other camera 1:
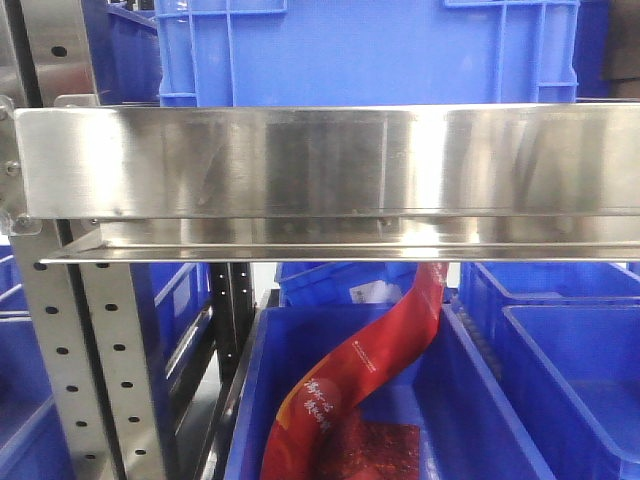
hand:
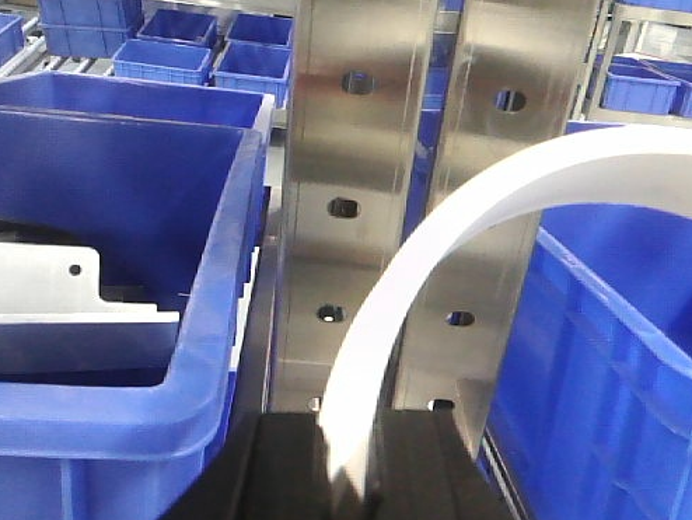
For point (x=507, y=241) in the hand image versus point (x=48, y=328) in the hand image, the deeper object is point (x=507, y=241) in the hand image.
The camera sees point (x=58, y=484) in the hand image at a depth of 208 millimeters.
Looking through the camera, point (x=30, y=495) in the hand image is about 212 millimeters away.
